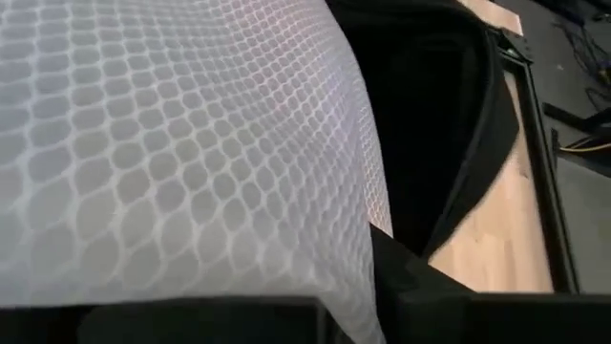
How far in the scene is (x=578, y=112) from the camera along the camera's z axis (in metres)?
2.15

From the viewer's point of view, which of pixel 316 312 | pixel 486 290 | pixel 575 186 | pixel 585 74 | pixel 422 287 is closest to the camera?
pixel 316 312

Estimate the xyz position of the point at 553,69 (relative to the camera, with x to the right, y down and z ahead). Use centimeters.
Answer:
(186.0, -79.0, 230.1)

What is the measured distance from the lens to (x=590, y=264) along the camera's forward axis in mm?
1650

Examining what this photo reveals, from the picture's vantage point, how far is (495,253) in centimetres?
36.3

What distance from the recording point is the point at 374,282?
6.5 cm

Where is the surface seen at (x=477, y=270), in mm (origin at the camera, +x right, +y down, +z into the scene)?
(193, 110, 346)

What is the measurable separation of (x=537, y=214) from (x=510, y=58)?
29.2cm

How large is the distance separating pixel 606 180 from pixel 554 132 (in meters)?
0.48

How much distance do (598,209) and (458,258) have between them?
2197 mm

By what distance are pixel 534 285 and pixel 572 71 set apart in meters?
2.85

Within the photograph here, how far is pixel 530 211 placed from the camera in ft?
1.34

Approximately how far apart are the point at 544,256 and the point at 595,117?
2.52 meters

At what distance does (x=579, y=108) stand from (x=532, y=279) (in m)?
2.54

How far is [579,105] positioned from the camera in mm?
2190

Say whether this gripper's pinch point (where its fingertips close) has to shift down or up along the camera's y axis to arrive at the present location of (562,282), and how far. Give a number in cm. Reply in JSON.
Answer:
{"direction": "down", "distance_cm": 11.1}

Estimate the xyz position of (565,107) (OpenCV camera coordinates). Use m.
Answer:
(1.810, -0.464, 2.131)

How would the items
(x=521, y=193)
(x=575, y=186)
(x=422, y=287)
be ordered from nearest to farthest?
(x=422, y=287)
(x=521, y=193)
(x=575, y=186)

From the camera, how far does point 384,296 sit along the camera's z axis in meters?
0.06

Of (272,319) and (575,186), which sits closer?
(272,319)

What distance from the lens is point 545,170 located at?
0.43m

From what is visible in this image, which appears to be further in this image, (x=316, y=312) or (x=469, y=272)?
(x=469, y=272)

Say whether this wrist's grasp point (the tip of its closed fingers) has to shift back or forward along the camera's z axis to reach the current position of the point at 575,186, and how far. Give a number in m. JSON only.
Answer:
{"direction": "forward", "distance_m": 1.766}

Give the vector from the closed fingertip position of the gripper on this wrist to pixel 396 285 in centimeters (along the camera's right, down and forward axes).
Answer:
(0.7, 0.3, -4.9)

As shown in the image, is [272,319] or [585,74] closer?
[272,319]

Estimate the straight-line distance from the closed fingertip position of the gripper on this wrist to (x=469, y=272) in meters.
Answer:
0.30

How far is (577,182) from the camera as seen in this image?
1.90 metres
